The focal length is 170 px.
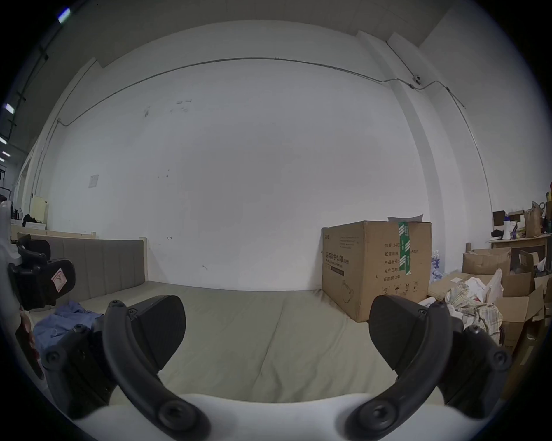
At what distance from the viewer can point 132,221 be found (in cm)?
117.3

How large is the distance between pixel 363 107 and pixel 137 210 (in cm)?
266.8

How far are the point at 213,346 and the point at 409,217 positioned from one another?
193.7cm

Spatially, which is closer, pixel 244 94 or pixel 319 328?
pixel 319 328

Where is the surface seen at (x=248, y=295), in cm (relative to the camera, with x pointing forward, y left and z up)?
(107.4, 19.5, -53.0)

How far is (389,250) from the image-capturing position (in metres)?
0.675

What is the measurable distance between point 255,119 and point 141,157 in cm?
122.7

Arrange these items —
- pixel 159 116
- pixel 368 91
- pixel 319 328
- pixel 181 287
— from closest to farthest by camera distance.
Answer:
pixel 319 328 < pixel 181 287 < pixel 159 116 < pixel 368 91

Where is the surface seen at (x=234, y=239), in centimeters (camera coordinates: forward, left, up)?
(124.0, 31.9, -14.4)

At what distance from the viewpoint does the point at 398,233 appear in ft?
2.249

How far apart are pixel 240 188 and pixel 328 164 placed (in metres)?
0.792

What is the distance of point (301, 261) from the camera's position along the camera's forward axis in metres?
1.260

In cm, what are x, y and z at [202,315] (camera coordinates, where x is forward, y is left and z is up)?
(69.4, 36.8, -48.1)

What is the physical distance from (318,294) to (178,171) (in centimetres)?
152.2

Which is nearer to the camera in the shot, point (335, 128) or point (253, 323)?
point (253, 323)

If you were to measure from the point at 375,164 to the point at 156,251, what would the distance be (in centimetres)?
219.7

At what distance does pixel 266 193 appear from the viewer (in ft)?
4.254

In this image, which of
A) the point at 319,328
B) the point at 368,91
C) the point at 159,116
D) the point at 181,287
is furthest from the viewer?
the point at 368,91

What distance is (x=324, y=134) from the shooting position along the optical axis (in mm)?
1398

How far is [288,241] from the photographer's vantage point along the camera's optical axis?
1269 mm

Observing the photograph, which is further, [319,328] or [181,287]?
[181,287]

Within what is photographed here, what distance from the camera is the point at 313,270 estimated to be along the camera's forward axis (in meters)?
1.258

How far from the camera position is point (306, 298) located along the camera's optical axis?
103.2 centimetres
